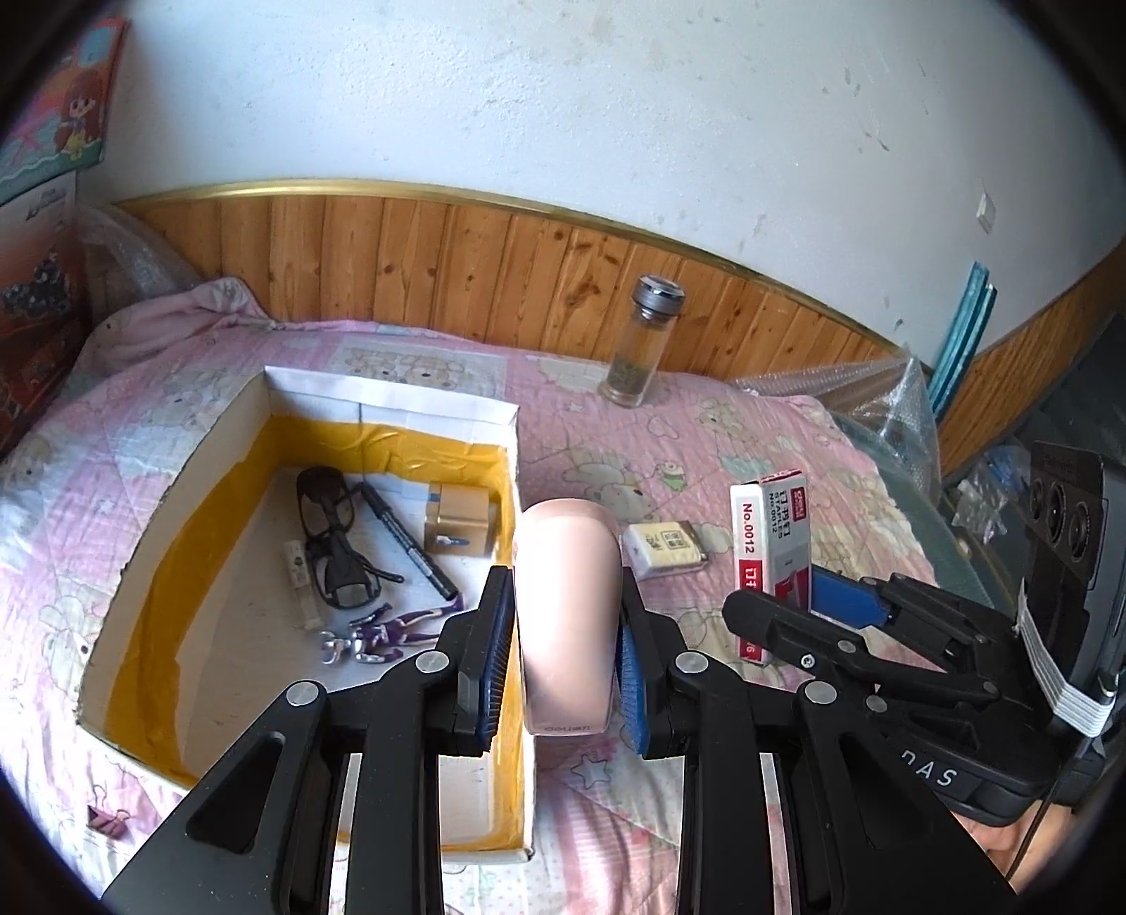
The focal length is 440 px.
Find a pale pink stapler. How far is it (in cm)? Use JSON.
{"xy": [568, 557], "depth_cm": 8.9}
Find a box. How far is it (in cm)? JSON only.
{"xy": [772, 506], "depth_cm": 14.2}
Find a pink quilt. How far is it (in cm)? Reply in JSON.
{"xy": [596, 780], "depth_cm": 24.4}
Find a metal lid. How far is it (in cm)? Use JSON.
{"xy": [654, 293], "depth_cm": 51.9}
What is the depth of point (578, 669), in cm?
8.8
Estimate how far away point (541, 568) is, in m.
0.089
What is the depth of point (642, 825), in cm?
22.1
